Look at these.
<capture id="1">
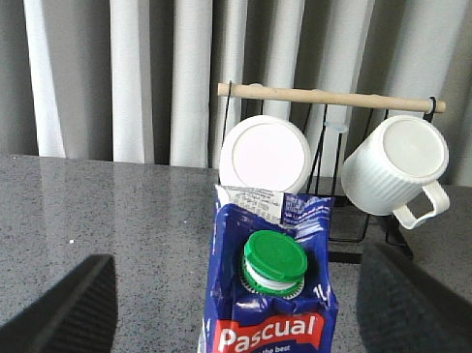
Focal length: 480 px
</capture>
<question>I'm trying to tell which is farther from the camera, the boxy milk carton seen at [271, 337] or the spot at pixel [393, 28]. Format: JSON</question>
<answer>{"answer": "spot at pixel [393, 28]"}</answer>
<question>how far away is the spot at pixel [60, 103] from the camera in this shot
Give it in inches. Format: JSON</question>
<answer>{"answer_in": 25.7}</answer>
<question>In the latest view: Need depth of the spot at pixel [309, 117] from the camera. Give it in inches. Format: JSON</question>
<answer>{"answer_in": 25.9}</answer>
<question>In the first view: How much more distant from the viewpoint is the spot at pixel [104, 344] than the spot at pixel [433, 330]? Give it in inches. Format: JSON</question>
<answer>{"answer_in": 1.1}</answer>
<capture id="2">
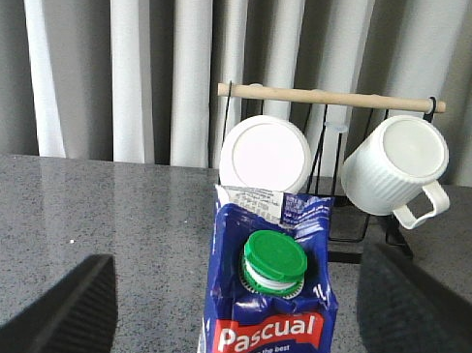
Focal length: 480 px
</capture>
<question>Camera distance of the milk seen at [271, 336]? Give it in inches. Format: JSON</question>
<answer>{"answer_in": 8.4}</answer>
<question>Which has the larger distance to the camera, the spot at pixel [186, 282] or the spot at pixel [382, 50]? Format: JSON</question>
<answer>{"answer": "spot at pixel [382, 50]"}</answer>
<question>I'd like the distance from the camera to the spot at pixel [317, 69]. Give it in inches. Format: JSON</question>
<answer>{"answer_in": 25.5}</answer>
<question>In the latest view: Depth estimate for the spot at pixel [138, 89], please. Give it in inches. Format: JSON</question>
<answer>{"answer_in": 25.3}</answer>
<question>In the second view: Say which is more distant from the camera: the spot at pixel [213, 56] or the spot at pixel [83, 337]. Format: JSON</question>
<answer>{"answer": "spot at pixel [213, 56]"}</answer>
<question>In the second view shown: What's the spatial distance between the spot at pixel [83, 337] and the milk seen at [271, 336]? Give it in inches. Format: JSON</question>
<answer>{"answer_in": 5.2}</answer>
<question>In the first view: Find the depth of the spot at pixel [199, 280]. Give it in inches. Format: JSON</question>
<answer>{"answer_in": 19.3}</answer>
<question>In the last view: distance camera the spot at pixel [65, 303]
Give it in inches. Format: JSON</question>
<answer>{"answer_in": 3.5}</answer>
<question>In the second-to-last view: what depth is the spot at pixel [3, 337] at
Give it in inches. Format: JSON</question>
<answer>{"answer_in": 3.1}</answer>
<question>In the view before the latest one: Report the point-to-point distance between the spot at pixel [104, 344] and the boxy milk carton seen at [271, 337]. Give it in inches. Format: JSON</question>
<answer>{"answer_in": 4.7}</answer>
